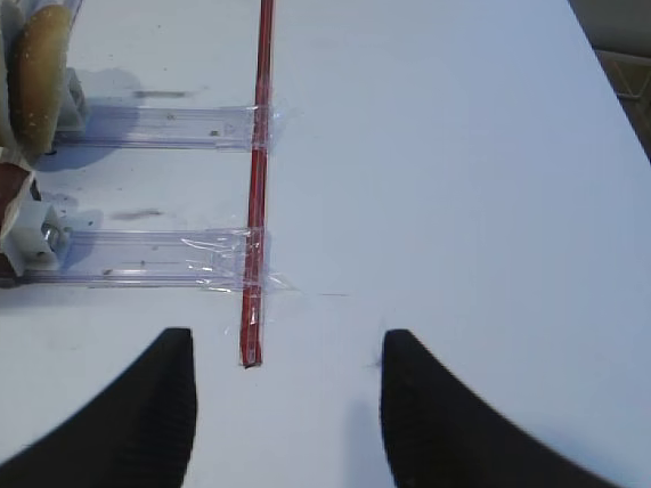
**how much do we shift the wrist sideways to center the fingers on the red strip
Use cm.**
1.9 to the left

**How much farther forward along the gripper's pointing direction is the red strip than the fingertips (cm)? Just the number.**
16.9

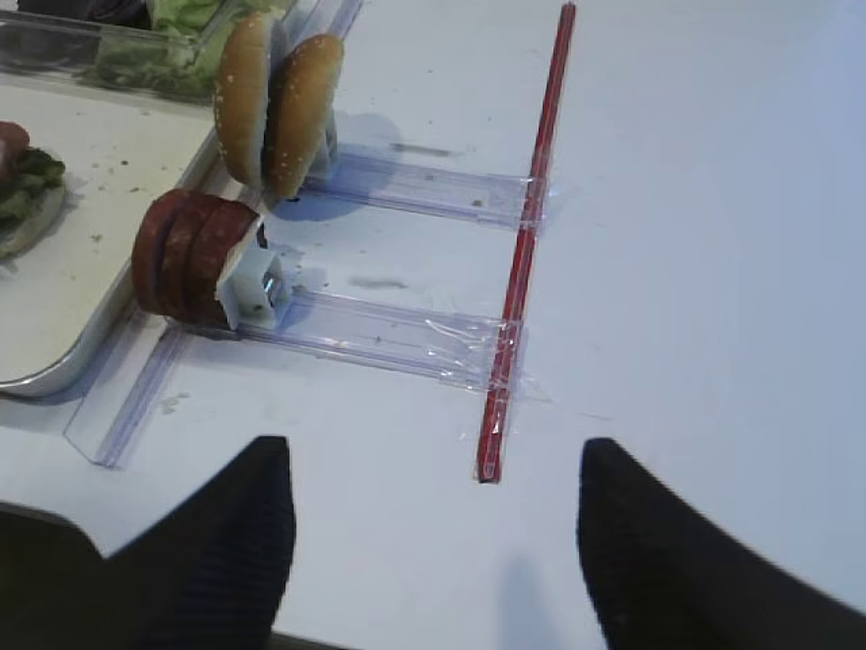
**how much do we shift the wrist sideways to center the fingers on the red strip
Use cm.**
2.5 to the right

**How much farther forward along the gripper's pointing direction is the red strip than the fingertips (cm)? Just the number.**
14.9

